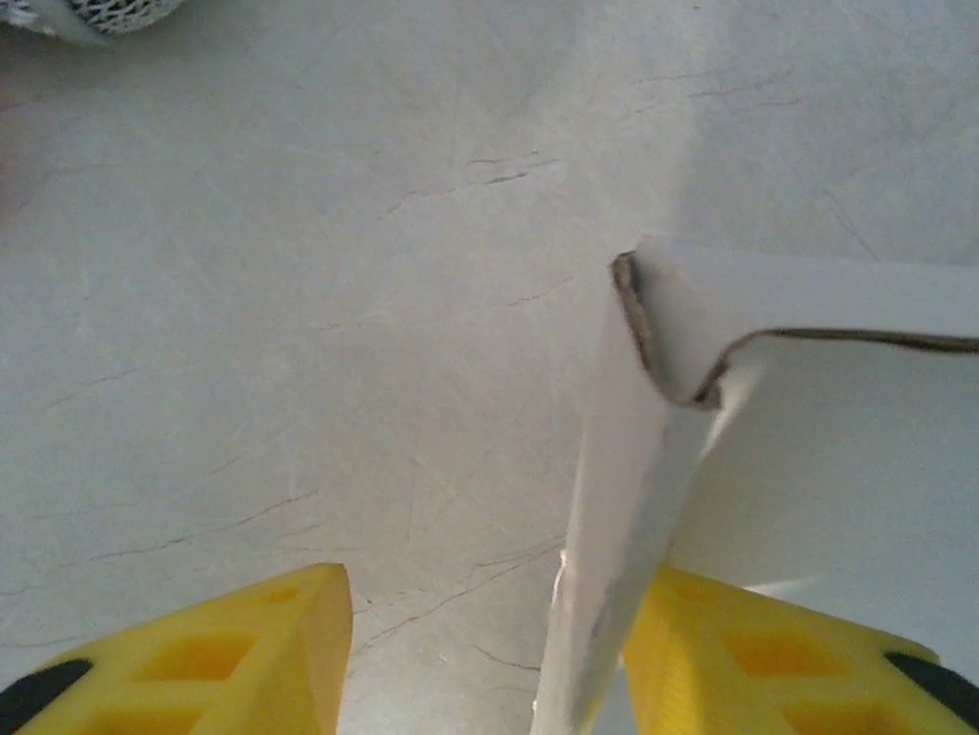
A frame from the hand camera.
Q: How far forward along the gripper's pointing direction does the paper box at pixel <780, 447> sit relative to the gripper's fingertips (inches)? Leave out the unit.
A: 1.5
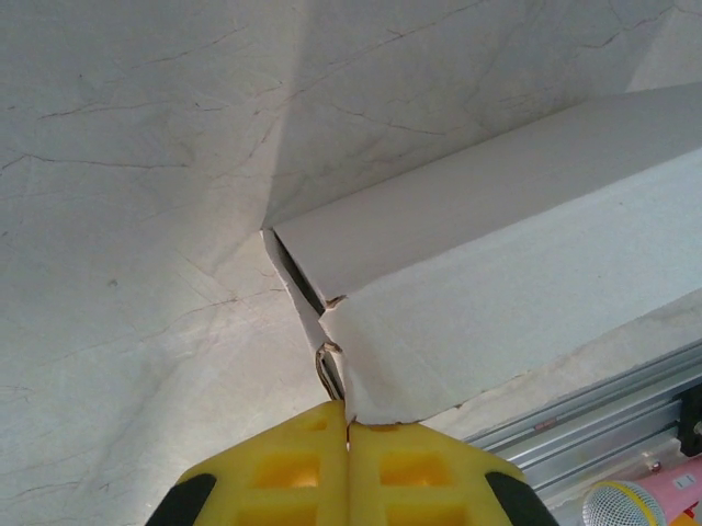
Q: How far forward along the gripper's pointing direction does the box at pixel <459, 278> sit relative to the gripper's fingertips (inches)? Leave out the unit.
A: 0.5
